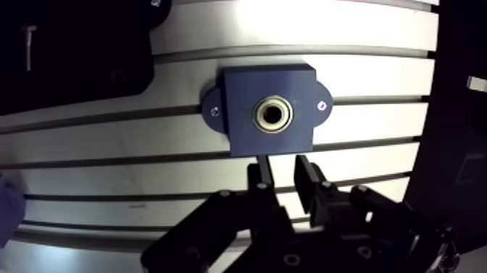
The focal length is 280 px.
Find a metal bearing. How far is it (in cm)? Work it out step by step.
Pixel: (272, 112)
Edges: (254, 114), (292, 114)
Span in pixels = 292 - 254 = 38 px
Actual span ~ 3.2 cm
Depth = focal length * actual span / span in pixels = 280 * 3.2 / 38 = 23.6 cm
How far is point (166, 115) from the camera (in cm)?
25.6
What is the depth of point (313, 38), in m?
0.223
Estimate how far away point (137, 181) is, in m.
0.287
